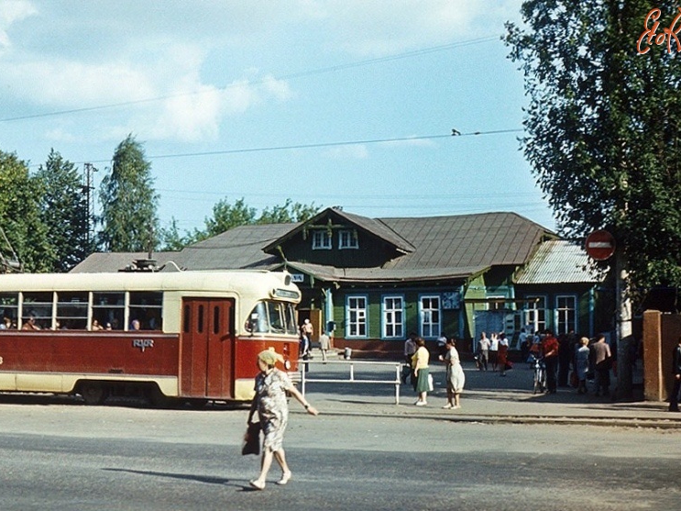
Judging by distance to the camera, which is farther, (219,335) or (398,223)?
(398,223)

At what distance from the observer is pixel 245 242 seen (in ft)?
212

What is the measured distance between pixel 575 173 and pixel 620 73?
8.32 feet

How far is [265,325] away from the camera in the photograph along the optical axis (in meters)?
23.0

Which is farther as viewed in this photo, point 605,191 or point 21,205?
point 21,205

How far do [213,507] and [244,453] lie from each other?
1.28m

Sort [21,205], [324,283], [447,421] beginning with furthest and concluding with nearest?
[21,205] → [324,283] → [447,421]

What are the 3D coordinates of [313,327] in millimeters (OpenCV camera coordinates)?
(-1353, 3519, 49899)

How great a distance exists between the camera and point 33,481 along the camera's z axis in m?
12.5

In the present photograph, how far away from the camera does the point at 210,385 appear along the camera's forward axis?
22.8m

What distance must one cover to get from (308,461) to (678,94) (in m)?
13.6

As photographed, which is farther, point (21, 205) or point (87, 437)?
point (21, 205)

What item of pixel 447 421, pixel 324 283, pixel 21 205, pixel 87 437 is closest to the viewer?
pixel 87 437

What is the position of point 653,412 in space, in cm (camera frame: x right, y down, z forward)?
(673, 337, 2182)

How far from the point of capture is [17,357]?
2467 cm

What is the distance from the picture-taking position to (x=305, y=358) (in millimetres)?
38337

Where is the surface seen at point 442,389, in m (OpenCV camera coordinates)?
(2.88, 3.79, 28.72)

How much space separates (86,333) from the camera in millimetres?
24043

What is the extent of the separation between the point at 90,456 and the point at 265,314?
865 centimetres

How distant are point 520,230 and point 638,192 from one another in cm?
2891

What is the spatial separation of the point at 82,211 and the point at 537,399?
192 ft

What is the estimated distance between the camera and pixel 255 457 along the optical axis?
1493cm

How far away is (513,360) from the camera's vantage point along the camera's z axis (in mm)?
45171
